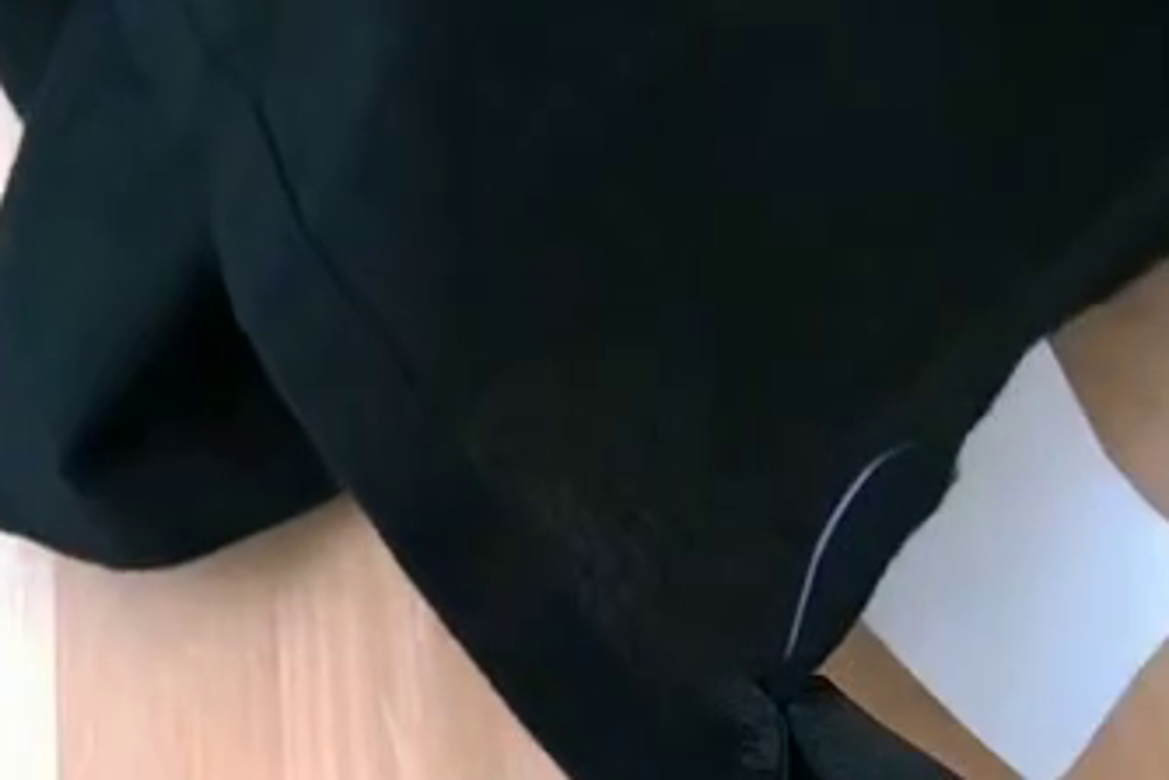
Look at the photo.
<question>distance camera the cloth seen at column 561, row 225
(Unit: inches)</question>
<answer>6.8 in</answer>
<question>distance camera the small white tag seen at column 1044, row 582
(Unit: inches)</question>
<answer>6.0 in</answer>
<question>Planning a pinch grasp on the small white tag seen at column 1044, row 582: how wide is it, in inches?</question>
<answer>1.3 in</answer>
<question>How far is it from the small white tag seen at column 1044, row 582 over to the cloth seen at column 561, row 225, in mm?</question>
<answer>88 mm</answer>
